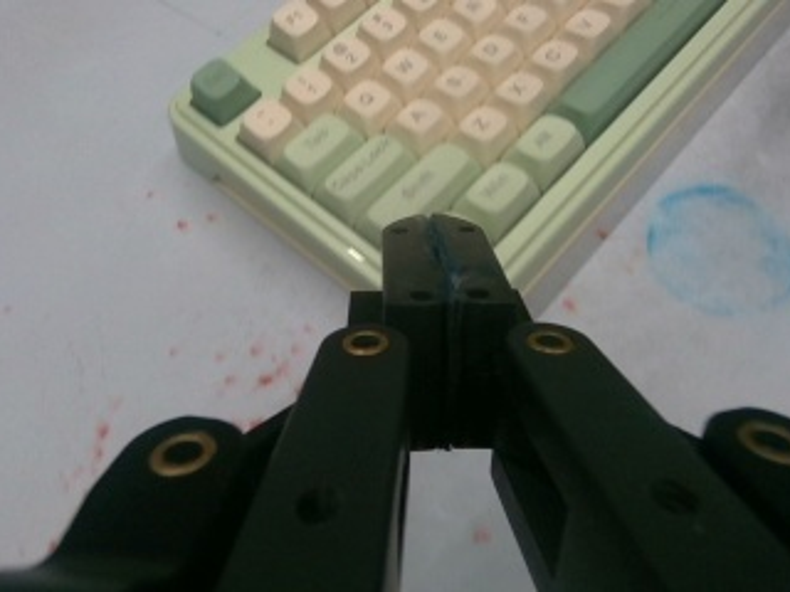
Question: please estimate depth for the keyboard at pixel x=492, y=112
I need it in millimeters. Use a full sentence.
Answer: The keyboard at pixel x=492, y=112 lies at roughly 172 mm from the camera.

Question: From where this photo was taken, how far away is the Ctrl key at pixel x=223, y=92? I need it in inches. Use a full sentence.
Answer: From the viewpoint of this photo, the Ctrl key at pixel x=223, y=92 is 7.2 in away.

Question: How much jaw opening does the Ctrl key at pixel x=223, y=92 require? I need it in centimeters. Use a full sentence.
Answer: The real width of the Ctrl key at pixel x=223, y=92 is roughly 2.0 cm.

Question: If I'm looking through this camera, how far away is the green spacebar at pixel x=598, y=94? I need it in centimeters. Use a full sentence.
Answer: The green spacebar at pixel x=598, y=94 appears at a camera distance of 17.1 cm.

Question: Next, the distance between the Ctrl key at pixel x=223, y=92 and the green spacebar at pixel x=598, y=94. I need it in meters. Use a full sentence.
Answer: In the real scene, the Ctrl key at pixel x=223, y=92 and the green spacebar at pixel x=598, y=94 are separated by 0.126 m, point to point.

